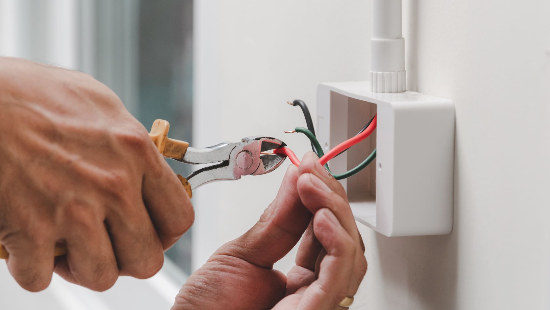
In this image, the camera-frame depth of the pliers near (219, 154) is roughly 17.9in.
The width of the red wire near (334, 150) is 0.2in.
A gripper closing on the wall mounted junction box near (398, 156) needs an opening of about 3.8in.
